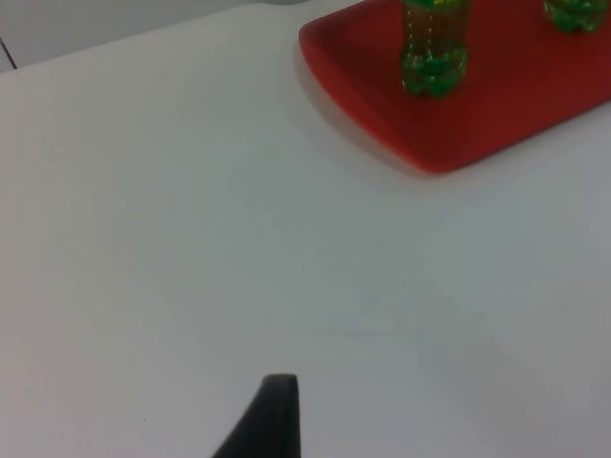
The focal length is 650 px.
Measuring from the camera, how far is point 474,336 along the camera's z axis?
44.6 centimetres

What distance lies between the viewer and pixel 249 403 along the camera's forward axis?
0.43m

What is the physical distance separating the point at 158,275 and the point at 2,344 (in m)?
0.12

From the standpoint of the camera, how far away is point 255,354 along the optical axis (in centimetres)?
45.3

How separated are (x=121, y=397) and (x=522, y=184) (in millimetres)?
350

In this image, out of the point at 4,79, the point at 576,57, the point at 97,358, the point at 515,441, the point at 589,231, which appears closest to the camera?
the point at 515,441

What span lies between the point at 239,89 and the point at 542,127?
289 mm

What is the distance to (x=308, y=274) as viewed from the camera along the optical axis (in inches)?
19.44

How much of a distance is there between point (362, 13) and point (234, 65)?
0.491ft

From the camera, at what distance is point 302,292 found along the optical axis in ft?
1.59

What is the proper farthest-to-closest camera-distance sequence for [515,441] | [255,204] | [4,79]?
[4,79], [255,204], [515,441]

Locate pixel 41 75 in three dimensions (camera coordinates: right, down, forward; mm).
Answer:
(-278, -162, 698)

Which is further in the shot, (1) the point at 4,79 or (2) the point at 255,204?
(1) the point at 4,79

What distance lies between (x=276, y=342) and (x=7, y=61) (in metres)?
0.46

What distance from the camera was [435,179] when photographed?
546 millimetres

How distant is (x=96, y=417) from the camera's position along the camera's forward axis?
17.09 inches

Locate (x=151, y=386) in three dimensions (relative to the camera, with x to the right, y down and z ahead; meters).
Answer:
(-0.105, 0.108, 0.445)

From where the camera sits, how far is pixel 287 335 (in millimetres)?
461

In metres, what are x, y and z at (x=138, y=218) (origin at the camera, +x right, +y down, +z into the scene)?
(-0.141, -0.009, 0.550)

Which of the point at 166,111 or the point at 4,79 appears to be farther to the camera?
the point at 4,79

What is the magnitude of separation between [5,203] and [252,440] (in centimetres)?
55.1

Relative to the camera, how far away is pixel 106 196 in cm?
57.0

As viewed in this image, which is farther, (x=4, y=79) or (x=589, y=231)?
(x=4, y=79)
